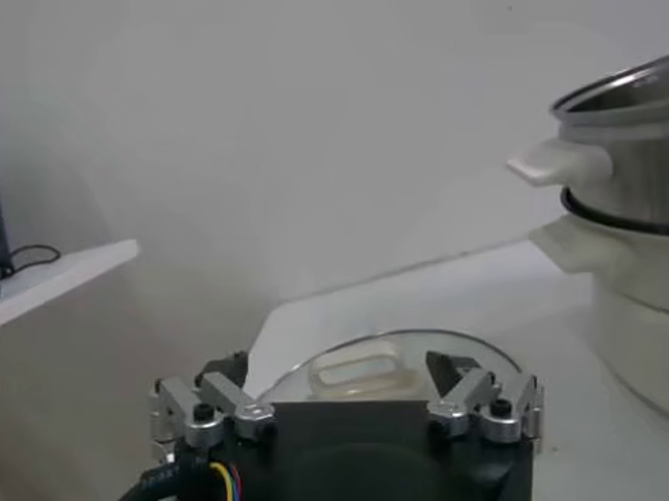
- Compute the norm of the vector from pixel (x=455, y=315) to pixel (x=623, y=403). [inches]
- 8.6 inches
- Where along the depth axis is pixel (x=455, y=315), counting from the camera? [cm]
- 55.2 centimetres
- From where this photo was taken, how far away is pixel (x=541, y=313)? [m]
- 0.499 metres
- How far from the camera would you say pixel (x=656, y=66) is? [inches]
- 16.2 inches
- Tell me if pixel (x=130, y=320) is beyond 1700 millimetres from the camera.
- Nope
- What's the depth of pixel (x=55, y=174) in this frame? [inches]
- 29.0 inches
